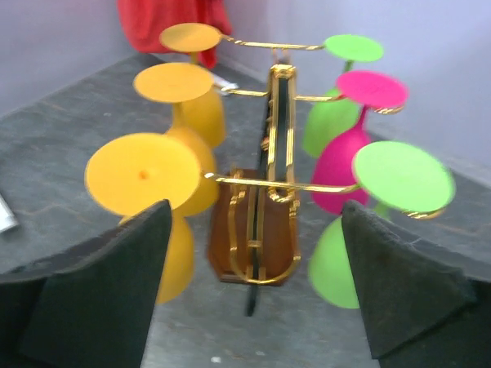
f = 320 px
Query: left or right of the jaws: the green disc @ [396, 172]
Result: right
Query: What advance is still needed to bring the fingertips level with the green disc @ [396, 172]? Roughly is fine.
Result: 3 inches
